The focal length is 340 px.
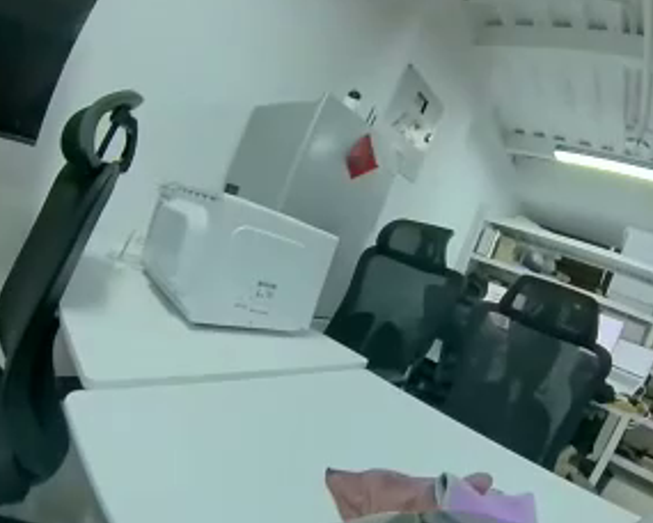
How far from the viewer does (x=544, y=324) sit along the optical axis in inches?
46.06

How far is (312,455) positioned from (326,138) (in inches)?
55.80

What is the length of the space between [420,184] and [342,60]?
4.228 ft

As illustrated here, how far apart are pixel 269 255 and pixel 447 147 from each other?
2939 mm

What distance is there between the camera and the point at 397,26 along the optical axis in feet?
8.00

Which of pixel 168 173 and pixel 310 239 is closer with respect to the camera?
pixel 310 239

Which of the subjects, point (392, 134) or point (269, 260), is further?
point (392, 134)

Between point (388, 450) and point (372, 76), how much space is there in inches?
99.41

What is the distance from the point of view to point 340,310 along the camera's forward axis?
167.6 cm

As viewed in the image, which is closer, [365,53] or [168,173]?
[168,173]

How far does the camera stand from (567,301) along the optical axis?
1.14m

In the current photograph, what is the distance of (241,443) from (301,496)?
0.11m

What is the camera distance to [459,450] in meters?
0.56

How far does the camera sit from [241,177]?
1832 millimetres

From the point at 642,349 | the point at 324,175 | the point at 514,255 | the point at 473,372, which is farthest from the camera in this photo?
the point at 514,255

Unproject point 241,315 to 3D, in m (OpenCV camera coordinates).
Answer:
(-0.196, 0.119, 0.805)

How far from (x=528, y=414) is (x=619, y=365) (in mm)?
2338

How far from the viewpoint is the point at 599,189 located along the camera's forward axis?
3.96 m

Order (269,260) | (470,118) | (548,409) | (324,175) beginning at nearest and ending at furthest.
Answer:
(269,260) < (548,409) < (324,175) < (470,118)

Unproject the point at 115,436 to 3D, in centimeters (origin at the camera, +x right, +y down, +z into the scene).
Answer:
(-24.9, 18.2, 35.0)

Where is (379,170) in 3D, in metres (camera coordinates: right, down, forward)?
(0.269, -0.493, 1.870)

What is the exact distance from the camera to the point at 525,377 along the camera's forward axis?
1.16 m

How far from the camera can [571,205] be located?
4.26m
